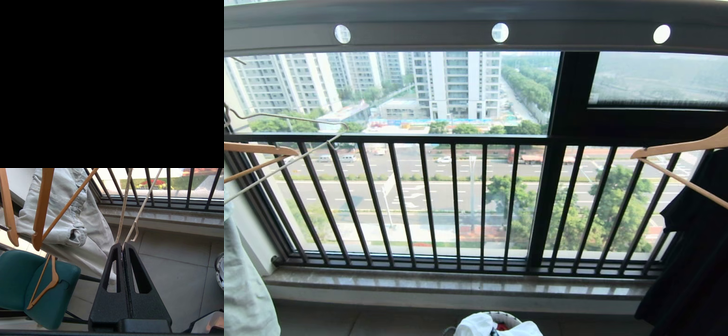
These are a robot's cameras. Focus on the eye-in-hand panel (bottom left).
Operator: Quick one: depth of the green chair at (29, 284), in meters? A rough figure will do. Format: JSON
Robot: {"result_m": 1.11}
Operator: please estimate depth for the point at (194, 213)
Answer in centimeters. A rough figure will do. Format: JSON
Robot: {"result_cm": 114}
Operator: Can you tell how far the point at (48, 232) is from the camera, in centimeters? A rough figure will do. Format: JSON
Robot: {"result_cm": 37}
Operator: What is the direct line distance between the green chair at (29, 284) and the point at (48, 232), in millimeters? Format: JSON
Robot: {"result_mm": 920}
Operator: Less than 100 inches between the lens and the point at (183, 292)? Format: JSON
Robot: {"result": true}
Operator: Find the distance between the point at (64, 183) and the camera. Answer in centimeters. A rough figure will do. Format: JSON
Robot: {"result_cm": 54}
